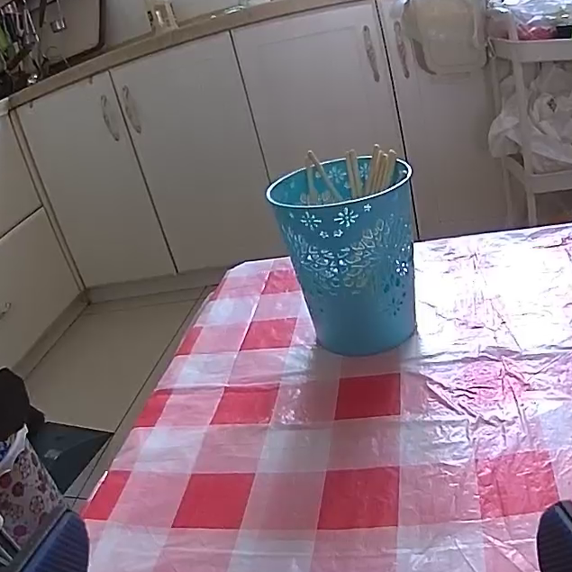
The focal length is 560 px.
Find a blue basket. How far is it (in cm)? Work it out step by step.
Location: (352, 252)
Edge pixels: (291, 259), (412, 254)
Size in the image = √((412 − 291)² + (259 − 254)²) = 121 px
Actual size ≈ 10.7 cm
Distance from the camera = focal length × actual size ÷ size in the image = 560 × 10.7 ÷ 121 = 49.5 cm
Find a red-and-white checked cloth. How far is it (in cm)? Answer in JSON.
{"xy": [312, 529], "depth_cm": 36.4}
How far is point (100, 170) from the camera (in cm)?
151.2
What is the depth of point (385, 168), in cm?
50.5
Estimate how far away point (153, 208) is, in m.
1.57
